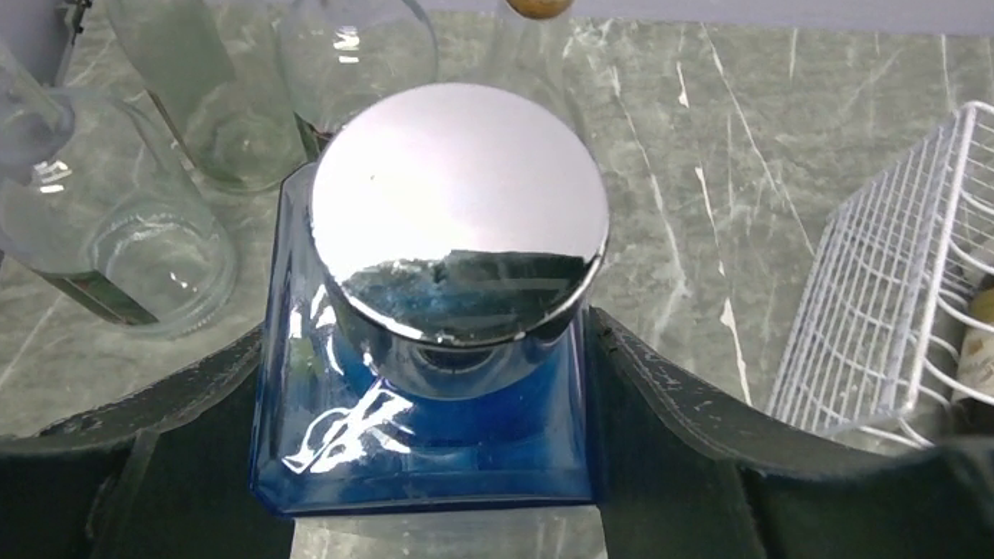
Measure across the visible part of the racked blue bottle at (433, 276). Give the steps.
Actual size ~ 6.5 cm
Endpoints: (419, 509), (446, 83)
Size in the image = sqrt((446 - 419)**2 + (509 - 83)**2) = 427 px
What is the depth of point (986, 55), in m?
0.58
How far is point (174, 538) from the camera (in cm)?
7.3
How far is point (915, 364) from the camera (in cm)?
27.9
